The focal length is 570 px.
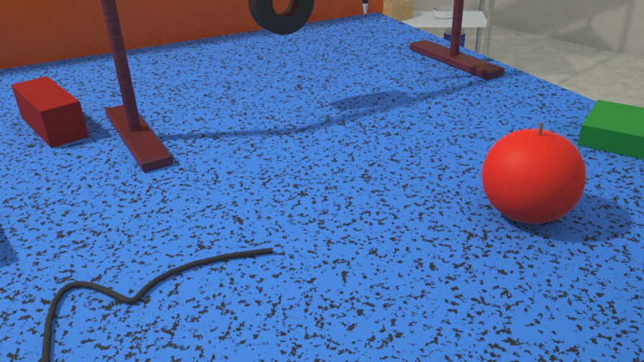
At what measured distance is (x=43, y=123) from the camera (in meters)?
0.58

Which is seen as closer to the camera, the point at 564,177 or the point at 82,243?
the point at 564,177

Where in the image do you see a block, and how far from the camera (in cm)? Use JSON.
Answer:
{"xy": [50, 111], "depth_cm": 58.4}

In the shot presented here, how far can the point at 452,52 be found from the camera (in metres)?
0.79

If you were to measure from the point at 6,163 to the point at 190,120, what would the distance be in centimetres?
19.2

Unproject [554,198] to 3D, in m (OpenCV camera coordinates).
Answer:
(0.169, 0.013, 0.414)

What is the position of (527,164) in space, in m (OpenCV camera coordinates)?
(0.149, -0.012, 0.415)

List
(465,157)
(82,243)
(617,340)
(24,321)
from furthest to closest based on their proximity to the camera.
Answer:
(465,157)
(82,243)
(24,321)
(617,340)

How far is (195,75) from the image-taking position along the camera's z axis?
2.569 ft

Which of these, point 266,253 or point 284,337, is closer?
point 284,337

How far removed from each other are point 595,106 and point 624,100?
2.31 metres

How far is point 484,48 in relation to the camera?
2.25m

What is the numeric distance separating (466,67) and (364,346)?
510 mm

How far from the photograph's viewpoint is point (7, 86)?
0.77 meters

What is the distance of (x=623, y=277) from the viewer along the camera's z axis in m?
0.40

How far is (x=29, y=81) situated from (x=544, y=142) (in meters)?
0.56

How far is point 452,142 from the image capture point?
1.912ft

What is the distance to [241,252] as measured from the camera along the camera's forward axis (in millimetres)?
425
